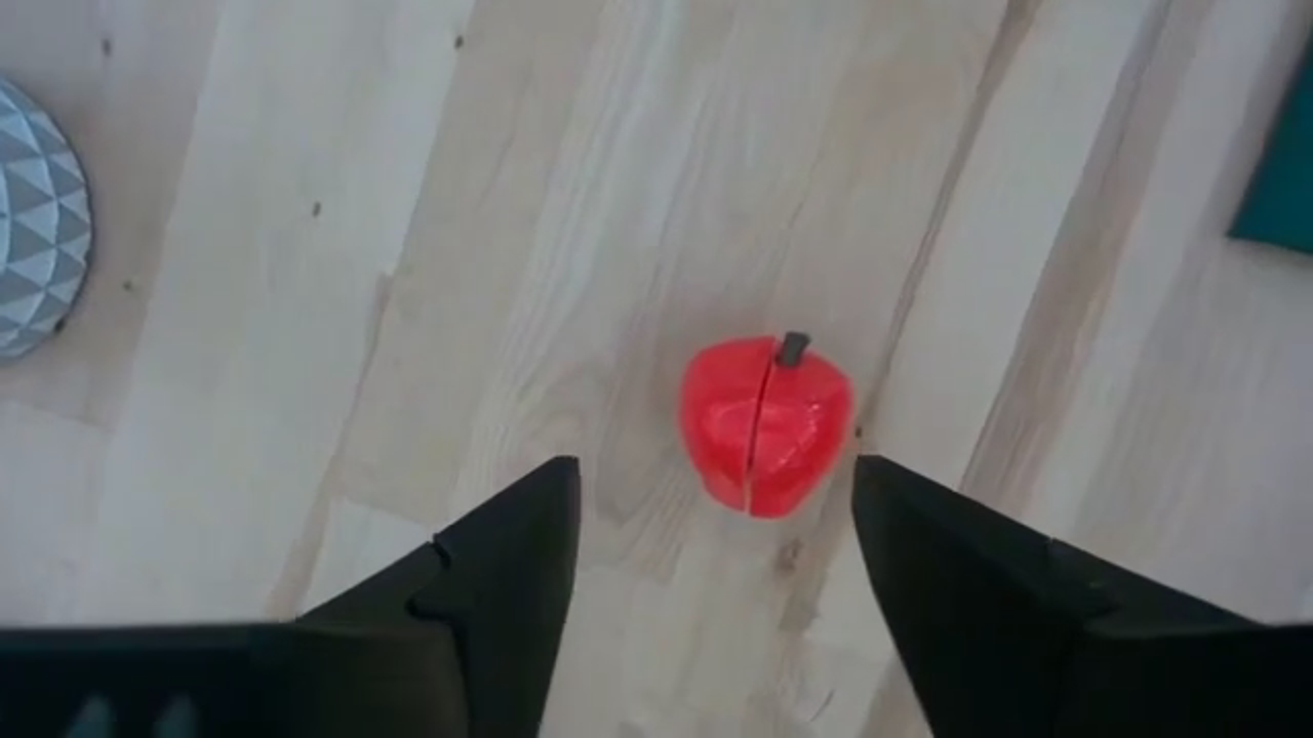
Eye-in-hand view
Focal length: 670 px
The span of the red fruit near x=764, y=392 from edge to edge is 0.054 m.
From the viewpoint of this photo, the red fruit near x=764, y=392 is 0.206 m away.
